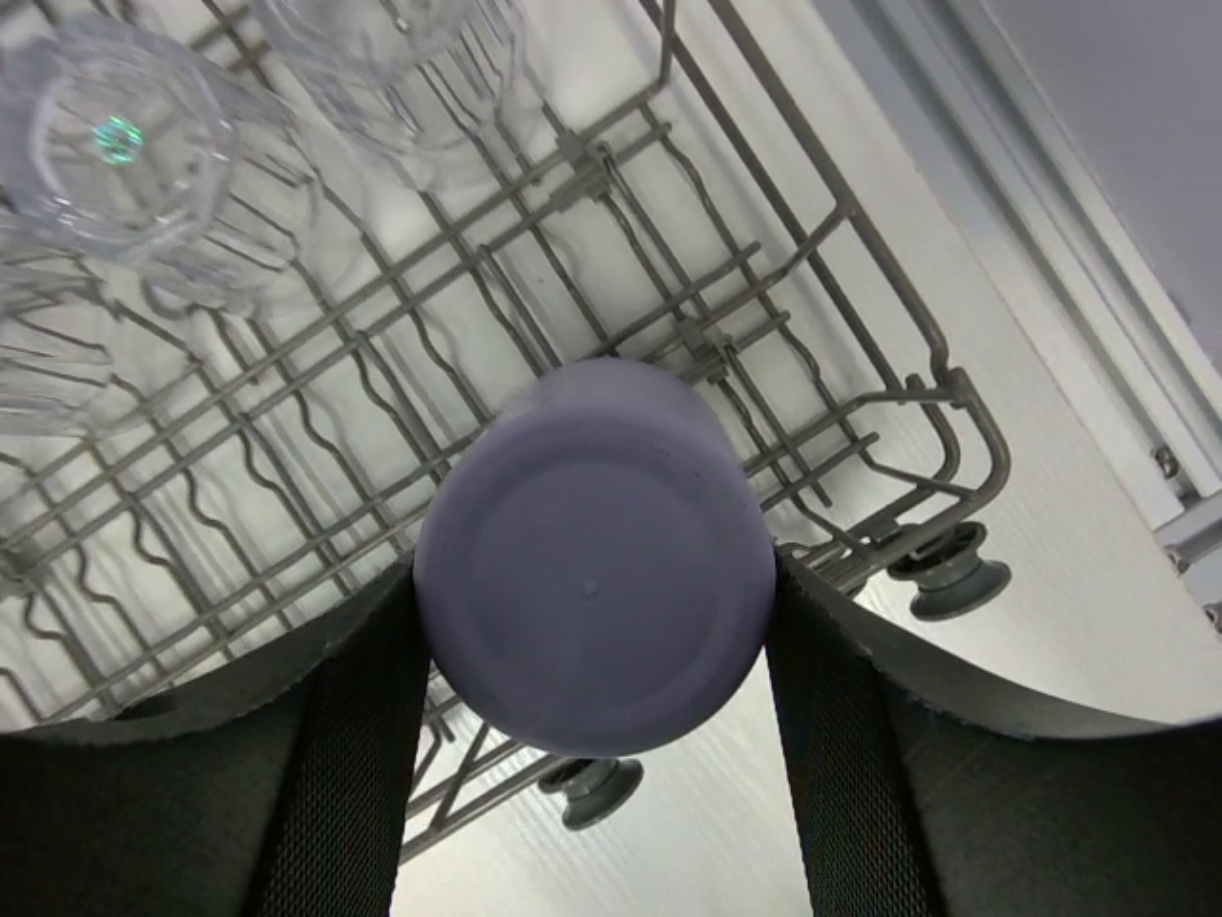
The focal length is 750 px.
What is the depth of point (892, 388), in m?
0.26
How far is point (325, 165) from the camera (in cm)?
29.2
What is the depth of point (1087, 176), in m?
0.30
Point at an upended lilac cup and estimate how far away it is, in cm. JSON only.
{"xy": [596, 516], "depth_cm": 11.9}
